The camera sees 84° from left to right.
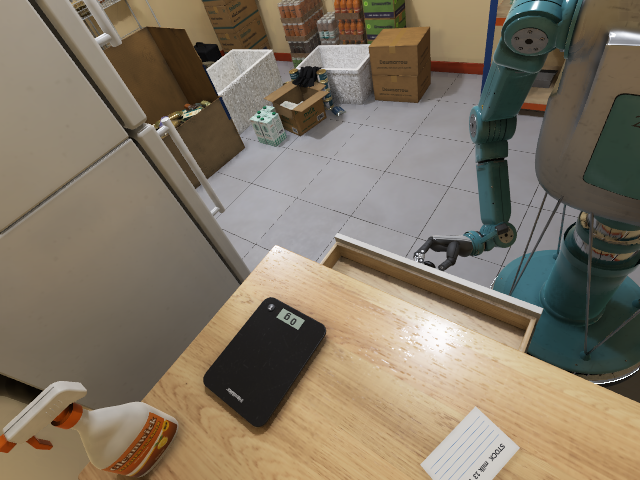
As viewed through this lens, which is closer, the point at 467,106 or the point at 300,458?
the point at 300,458

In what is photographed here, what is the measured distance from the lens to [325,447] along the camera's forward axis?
23.14 inches

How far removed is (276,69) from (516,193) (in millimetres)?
2167

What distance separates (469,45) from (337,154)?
1.236 metres

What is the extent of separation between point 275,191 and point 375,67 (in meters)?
1.149

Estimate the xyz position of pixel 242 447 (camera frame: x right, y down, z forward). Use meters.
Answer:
(-0.135, 0.361, 0.618)

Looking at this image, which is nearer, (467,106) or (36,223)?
(36,223)

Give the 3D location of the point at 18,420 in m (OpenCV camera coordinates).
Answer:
(-0.377, 0.226, 0.445)

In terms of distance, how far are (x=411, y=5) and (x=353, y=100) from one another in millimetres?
746

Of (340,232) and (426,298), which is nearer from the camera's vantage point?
(426,298)

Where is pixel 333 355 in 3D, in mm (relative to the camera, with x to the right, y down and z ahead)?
(26, 223, 685)

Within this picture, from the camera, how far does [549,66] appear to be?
2.291 meters

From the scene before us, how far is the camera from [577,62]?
1.886 feet

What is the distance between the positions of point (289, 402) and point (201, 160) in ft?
7.084

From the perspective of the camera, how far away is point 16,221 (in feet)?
2.302

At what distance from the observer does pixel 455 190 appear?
6.350 feet

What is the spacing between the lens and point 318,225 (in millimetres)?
2012

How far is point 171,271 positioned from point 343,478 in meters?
0.721

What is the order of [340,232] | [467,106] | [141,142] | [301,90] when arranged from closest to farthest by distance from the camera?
1. [141,142]
2. [340,232]
3. [467,106]
4. [301,90]

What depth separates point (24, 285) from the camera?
2.433 ft

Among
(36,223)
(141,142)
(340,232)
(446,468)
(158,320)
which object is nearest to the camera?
(446,468)

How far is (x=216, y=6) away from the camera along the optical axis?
9.913ft

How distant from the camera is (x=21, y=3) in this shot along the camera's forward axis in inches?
23.87
